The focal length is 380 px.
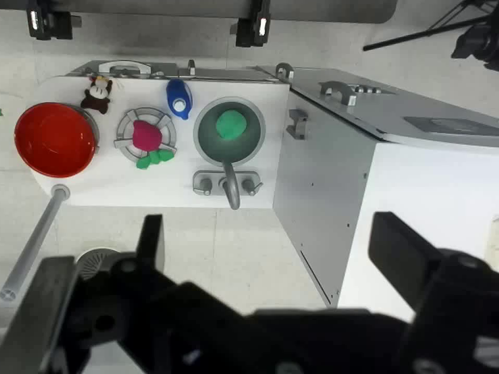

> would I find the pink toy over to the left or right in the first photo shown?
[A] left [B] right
A
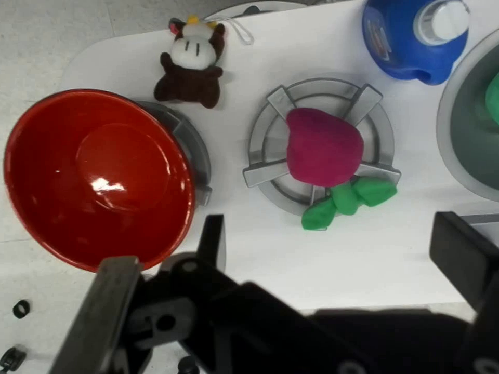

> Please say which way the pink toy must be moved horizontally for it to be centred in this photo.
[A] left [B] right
A
